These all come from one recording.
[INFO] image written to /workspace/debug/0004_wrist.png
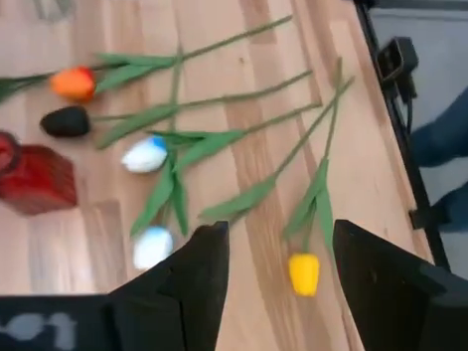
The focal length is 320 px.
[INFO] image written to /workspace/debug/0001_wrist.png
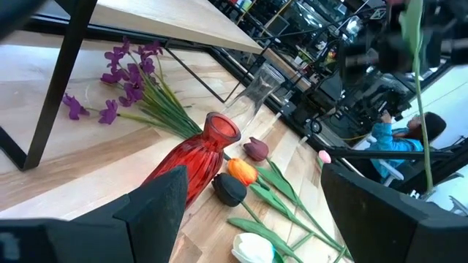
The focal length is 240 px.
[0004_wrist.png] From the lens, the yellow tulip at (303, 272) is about 0.332 metres away.
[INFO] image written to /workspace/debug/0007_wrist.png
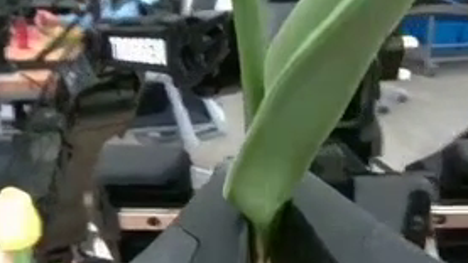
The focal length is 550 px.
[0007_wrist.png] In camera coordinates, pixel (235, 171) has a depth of 0.085 metres.
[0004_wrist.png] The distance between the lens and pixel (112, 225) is 0.343 metres.
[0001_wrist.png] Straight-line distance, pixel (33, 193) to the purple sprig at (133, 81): 0.186 metres.
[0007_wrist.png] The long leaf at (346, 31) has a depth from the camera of 0.076 metres.
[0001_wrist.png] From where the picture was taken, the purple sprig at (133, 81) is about 0.323 metres away.
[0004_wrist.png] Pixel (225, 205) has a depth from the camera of 0.365 metres.
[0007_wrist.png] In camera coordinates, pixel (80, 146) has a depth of 0.582 metres.
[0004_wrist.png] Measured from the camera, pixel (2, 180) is 0.260 metres away.
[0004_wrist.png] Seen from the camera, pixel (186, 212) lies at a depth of 0.359 metres.
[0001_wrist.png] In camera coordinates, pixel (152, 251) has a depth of 0.072 metres.
